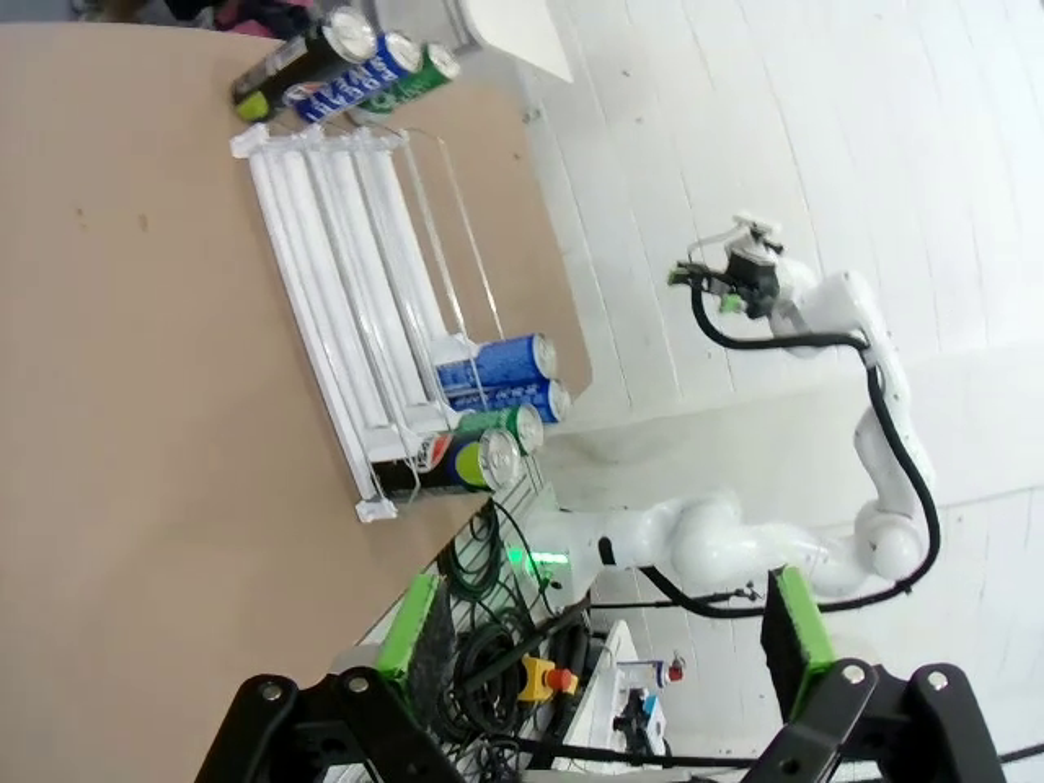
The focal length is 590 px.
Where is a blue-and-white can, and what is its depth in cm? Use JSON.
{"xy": [519, 359], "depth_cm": 61.3}
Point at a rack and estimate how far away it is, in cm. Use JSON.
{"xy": [349, 260], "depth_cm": 56.7}
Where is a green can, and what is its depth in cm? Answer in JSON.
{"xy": [441, 66], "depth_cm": 54.3}
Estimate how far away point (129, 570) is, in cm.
33.2
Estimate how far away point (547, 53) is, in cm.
126.2
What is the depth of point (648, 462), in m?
2.100
